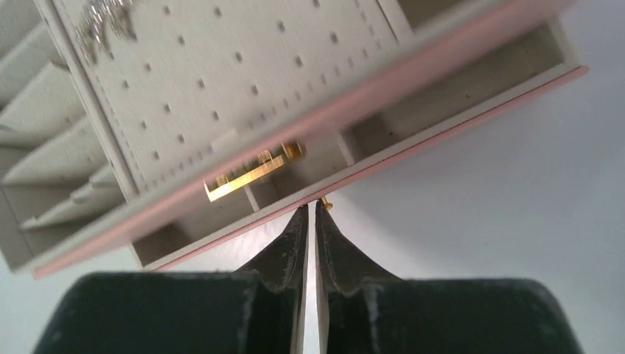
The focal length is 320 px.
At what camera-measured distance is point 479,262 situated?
6.03 inches

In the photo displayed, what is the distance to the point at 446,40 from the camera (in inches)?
3.21

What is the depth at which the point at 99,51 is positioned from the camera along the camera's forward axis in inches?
4.69

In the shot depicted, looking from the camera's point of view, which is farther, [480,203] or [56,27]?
[480,203]

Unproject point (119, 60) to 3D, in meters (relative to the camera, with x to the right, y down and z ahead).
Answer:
(-0.072, -0.043, 0.117)

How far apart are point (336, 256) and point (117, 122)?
9.6 cm

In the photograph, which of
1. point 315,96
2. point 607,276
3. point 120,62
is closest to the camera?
point 315,96

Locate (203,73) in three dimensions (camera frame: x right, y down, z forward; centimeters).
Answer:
(-3.8, -3.5, 10.7)

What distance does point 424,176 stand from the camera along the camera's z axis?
15.7 centimetres

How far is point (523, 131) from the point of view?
14.2cm

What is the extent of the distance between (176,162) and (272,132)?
4.2 centimetres

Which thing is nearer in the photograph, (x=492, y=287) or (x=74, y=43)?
(x=492, y=287)

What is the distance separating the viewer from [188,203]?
0.428 ft

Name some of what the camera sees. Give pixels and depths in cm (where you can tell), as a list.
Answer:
- gold clasp (251, 172): 10.4 cm
- small gold knob (325, 203)

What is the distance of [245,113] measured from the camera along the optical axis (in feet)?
0.338

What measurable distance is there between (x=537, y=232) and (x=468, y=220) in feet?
0.097

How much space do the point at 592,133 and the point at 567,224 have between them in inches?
1.61

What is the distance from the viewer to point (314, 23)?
94 millimetres
